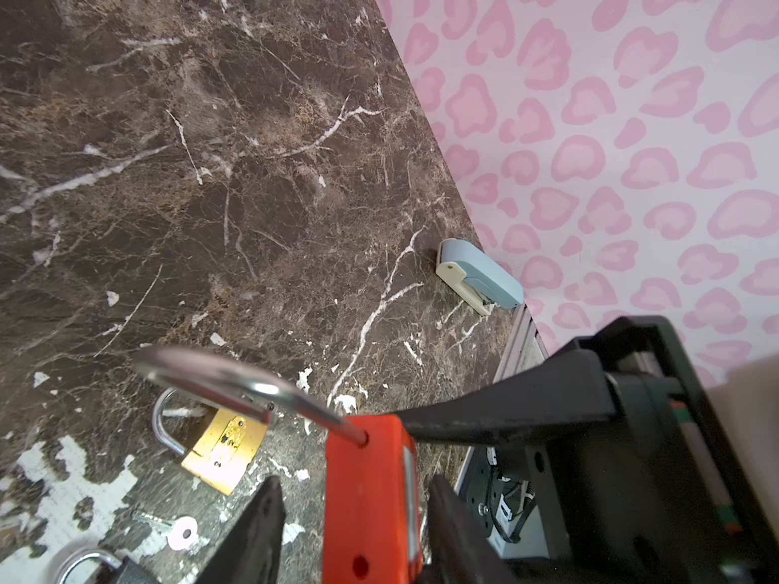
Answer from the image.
(1) To grab the brass padlock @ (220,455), should the operator jog the gripper to the left or right, as seen in the camera image?
(A) left
(B) right
Solution: (A) left
(2) Is the strip of image to the left of the small key @ (180,530) wider than the strip to its right?
(A) yes
(B) no
Solution: (B) no
(3) Would the brass padlock survive a crop that discards the right half of the image?
(A) no
(B) yes
Solution: (B) yes
(4) In the OpenGL convention, where the camera looks down the negative z axis, which object has a z value nearer to zero, the blue-and-white stapler or the small key @ (180,530)?
(A) the small key
(B) the blue-and-white stapler
Solution: (A) the small key
(5) Is it wrong to say that the small key @ (180,530) sits right of the blue-and-white stapler from the camera's point of view?
(A) no
(B) yes
Solution: (B) yes
(6) Making a collage where they overlap and the real depth order is kept, which of the blue-and-white stapler or the small key @ (180,530) goes in front?
(A) the blue-and-white stapler
(B) the small key
Solution: (B) the small key
